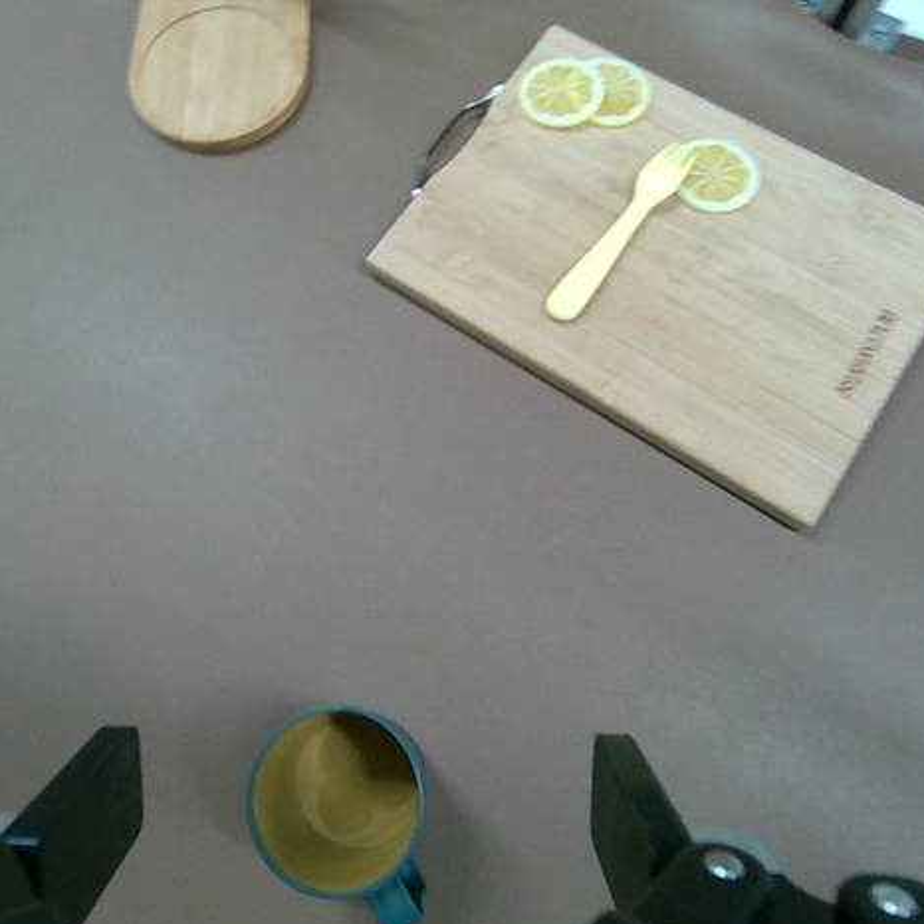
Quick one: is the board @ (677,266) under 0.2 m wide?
nope
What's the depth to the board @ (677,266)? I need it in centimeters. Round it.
50 cm
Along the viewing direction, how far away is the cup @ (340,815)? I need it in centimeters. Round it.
42 cm
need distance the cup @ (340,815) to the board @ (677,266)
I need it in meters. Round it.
0.40 m
